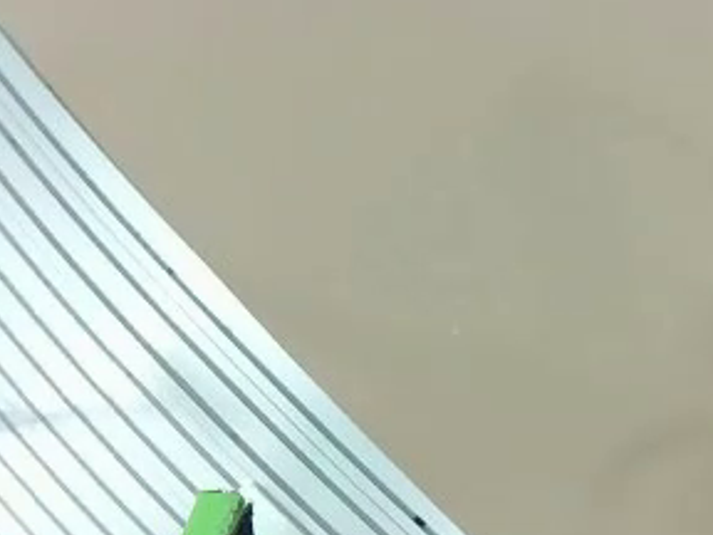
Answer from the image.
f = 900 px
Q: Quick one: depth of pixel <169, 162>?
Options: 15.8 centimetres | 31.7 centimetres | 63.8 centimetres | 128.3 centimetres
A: 63.8 centimetres
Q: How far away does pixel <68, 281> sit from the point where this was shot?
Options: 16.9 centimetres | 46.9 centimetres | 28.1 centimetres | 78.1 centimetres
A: 78.1 centimetres
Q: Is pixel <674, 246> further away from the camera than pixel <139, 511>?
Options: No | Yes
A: No
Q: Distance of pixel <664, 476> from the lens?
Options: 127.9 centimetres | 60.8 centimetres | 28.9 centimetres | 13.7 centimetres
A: 60.8 centimetres
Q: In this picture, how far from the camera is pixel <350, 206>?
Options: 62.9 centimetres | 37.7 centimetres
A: 62.9 centimetres
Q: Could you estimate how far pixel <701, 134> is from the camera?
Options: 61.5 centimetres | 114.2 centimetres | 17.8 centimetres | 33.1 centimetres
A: 61.5 centimetres
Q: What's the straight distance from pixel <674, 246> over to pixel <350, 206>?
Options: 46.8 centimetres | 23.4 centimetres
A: 23.4 centimetres
